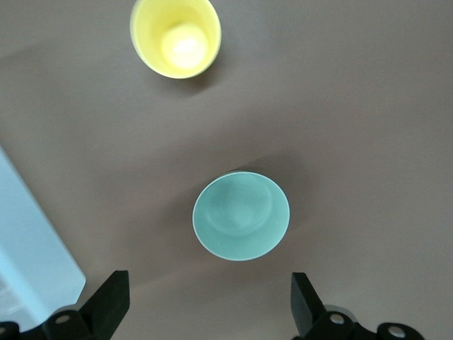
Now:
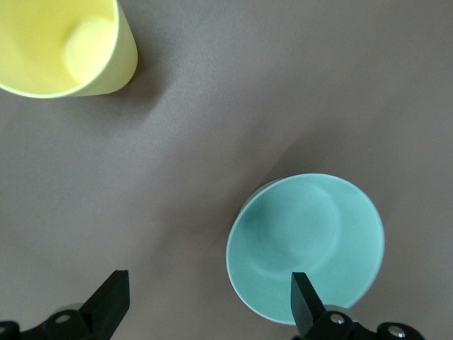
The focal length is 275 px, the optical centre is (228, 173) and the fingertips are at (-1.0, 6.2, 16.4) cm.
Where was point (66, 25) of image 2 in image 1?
[175, 21]
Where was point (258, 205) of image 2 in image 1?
[228, 180]
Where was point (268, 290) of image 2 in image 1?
[209, 232]
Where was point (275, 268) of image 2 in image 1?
[218, 222]
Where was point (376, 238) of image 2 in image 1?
[281, 231]
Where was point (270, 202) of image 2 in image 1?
[235, 182]
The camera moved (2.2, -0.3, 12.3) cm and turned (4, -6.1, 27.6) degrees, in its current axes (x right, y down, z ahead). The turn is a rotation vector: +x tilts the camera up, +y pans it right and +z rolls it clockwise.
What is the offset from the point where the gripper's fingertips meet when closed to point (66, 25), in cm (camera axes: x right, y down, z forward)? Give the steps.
Same point in image 1: (175, 21)
Lens distortion: small
With the camera's turn undone = (175, 21) rotated by (-4, 6.1, -27.6) degrees = (149, 80)
Parallax in x = 149 - 66 = 83 px
Pixels from centre = 149 - 228 = -79 px
Depth = (focal length * move right - pixels from centre * move ahead) / parallax = (275 * 2.2 - (-79) * 12.3) / 83 = (605 - (-971.7)) / 83 = 1576.7 / 83 = 19.0 cm
Right of the camera ~ -11.4 cm
Down from the camera ~ -10.3 cm
From the fingertips = (right, down, depth) - fingertips = (-11.4, -10.3, 19.0) - (-1.0, 6.2, 16.4) = (-10.4, -16.5, 2.6) cm
If I closed now, would that point be between the fingertips? no
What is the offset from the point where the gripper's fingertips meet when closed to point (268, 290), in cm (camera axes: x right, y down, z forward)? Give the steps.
Same point in image 1: (209, 232)
Lens distortion: small
With the camera's turn undone = (209, 232) rotated by (-4, 6.1, -27.6) degrees = (272, 247)
Parallax in y = 247 - 290 = -43 px
Pixels from centre = 247 - 173 = 74 px
Depth = (focal length * move down - pixels from centre * move ahead) / parallax = (275 * (-0.3) - 74 * 12.3) / (-43) = (-82.5 - 910.2) / (-43) = -992.7 / (-43) = 23.1 cm
Right of the camera = (x - centre x) * depth / focal length = (268 - 228) * 23.1 / 275 = 3.4 cm
Down from the camera = (y - centre y) * depth / focal length = (290 - 173) * 23.1 / 275 = 9.8 cm
From the fingertips = (right, down, depth) - fingertips = (3.4, 9.8, 23.1) - (-1.0, 6.2, 16.4) = (4.4, 3.6, 6.7) cm
If I closed now, would that point be between the fingertips? no
